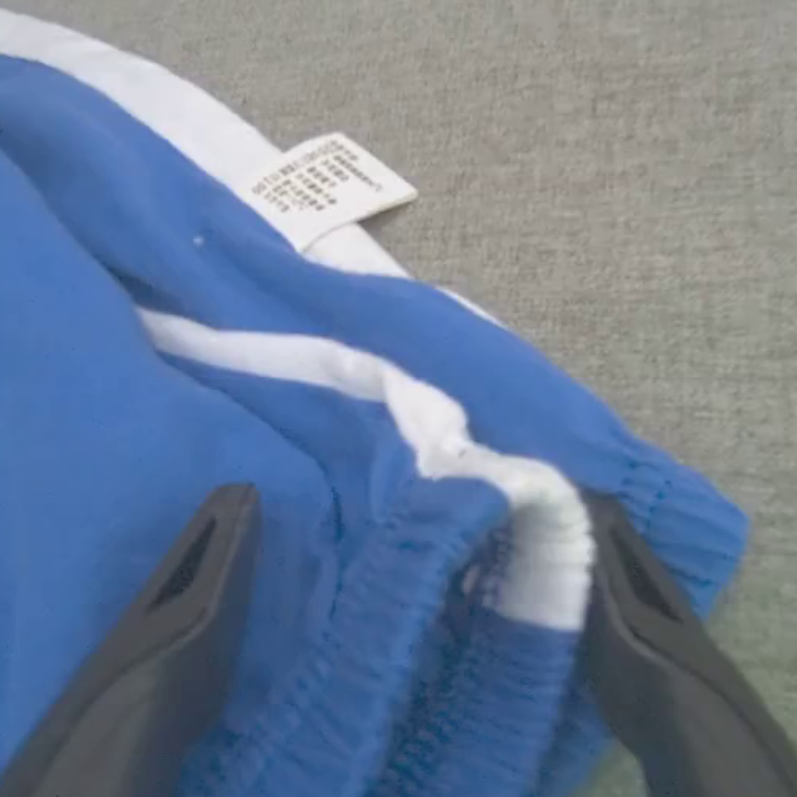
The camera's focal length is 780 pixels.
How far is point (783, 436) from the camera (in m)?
0.104
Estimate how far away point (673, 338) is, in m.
0.114
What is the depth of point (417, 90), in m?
0.152
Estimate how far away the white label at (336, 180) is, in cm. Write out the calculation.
Physical span ≈ 2.4 cm
Edges: (263, 214), (379, 162)
Apparent span = √((379 - 263)² + (214 - 162)²) = 127 px
Distance = focal length × physical span / apparent span = 780 × 2.4 / 127 = 14.7 cm
